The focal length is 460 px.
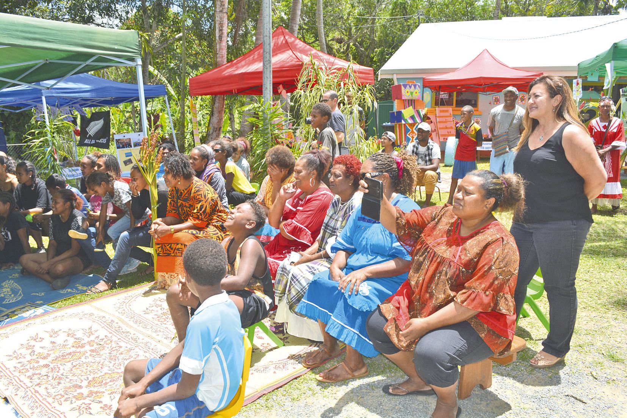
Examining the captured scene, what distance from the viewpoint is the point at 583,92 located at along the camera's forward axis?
650 inches

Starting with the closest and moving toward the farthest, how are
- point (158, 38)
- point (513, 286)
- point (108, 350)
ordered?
point (513, 286) < point (108, 350) < point (158, 38)

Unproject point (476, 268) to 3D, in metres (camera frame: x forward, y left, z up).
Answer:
(2.40, -0.85, -0.31)

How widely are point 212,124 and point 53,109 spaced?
384 centimetres

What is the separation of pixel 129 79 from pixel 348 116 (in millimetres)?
18183

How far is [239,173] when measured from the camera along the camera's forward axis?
6.33 m

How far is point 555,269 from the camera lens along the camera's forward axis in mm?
2965

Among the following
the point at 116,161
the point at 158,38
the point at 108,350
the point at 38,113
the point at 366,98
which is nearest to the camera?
the point at 108,350

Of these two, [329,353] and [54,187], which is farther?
[54,187]

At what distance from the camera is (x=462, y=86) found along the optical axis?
14492 mm

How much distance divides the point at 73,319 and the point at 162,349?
1.11m

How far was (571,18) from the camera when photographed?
61.5ft

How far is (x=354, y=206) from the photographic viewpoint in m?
3.48

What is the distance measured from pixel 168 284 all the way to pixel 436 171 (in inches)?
197

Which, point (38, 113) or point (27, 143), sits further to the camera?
point (38, 113)

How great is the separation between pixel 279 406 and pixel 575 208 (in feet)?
7.25

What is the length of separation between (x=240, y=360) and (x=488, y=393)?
1.71m

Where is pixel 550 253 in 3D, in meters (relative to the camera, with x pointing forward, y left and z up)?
(2.96, -1.51, -0.28)

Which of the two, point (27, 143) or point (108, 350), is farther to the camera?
point (27, 143)

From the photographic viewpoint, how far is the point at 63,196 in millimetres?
5203

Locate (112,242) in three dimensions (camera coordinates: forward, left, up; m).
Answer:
(6.84, 2.97, -0.50)

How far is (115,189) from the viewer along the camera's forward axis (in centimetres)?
541

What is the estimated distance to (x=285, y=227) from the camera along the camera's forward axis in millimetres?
3979
